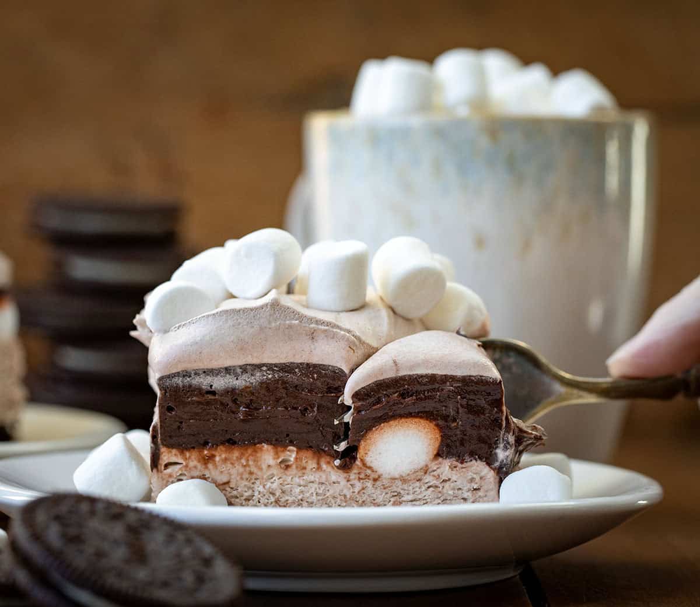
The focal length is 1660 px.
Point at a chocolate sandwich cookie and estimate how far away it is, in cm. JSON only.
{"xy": [104, 218], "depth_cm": 53.7}
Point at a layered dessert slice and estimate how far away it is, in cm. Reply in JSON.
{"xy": [260, 395], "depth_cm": 32.9}
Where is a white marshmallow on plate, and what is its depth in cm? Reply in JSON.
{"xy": [408, 276], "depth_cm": 33.4}
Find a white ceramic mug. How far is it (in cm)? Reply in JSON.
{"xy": [505, 224], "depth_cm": 44.6}
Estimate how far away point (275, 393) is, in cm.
32.9
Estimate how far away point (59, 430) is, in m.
0.499
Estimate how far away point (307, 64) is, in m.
0.648
